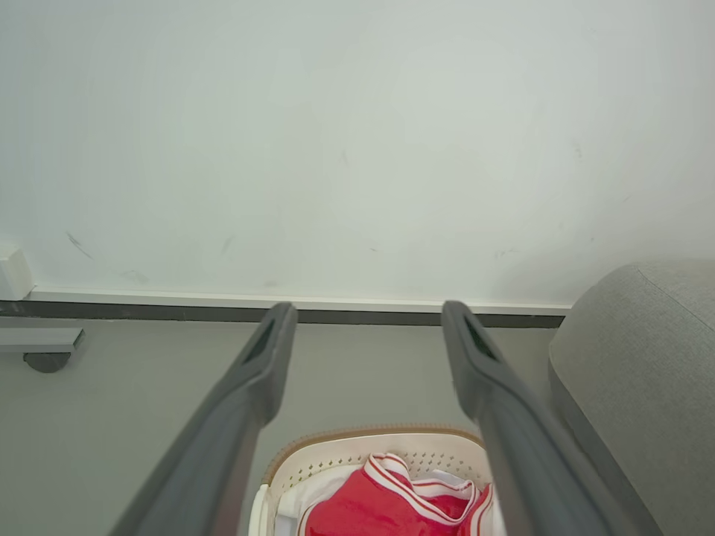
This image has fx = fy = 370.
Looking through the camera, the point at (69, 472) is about 49.1 cm away.
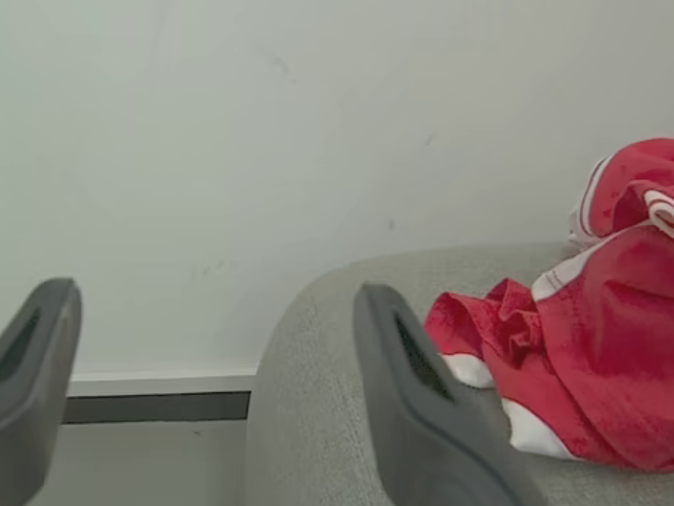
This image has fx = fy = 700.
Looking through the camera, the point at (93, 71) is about 63.1 cm away.
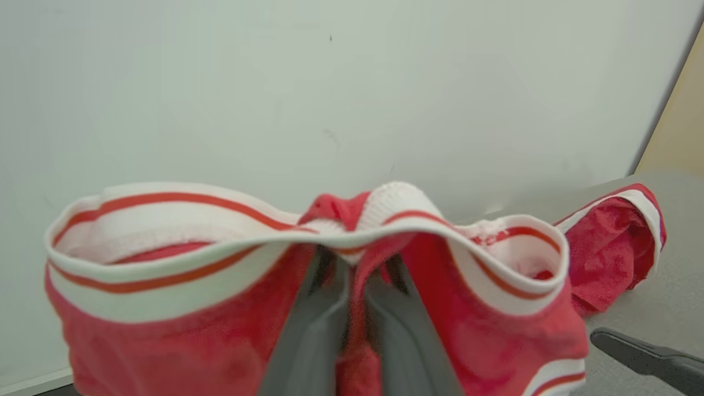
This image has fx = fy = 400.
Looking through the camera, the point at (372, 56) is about 70.5 cm away.
